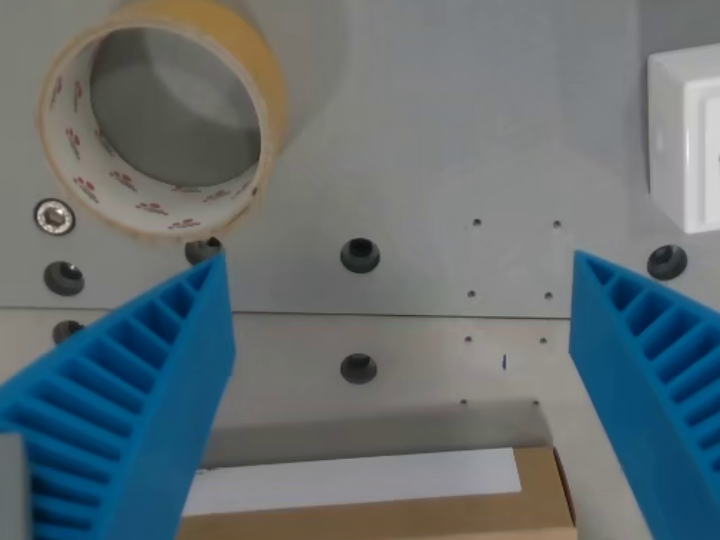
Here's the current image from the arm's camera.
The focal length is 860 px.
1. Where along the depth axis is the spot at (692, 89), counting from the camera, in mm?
About 309 mm
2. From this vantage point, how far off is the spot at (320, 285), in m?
About 0.401 m
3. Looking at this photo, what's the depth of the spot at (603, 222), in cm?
About 38.3 cm
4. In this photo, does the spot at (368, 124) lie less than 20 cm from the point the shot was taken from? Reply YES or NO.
NO
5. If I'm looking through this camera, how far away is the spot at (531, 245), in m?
About 0.389 m
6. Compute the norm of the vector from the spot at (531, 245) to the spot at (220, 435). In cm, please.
About 18.3 cm
